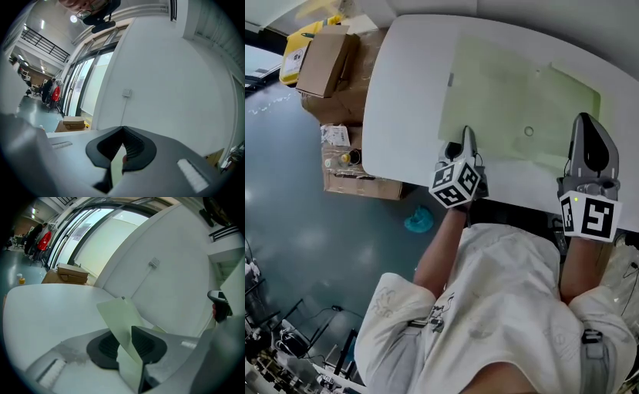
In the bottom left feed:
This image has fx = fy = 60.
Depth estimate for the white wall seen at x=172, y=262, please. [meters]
0.458 meters from the camera.
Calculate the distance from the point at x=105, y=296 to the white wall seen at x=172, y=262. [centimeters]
~75.6 centimeters
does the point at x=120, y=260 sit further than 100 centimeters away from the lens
No.
